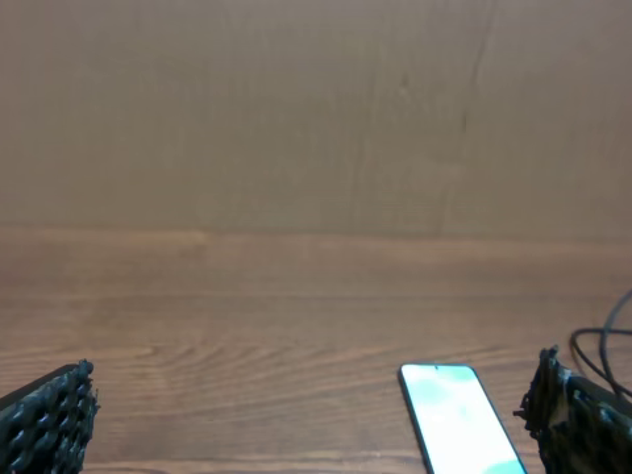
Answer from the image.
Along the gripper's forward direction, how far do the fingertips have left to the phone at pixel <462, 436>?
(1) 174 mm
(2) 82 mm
1
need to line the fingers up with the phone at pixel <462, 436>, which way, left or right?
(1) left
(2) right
2
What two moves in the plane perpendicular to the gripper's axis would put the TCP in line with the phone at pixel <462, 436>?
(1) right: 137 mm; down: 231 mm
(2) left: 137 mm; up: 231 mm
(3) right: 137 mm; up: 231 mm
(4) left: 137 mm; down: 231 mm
1
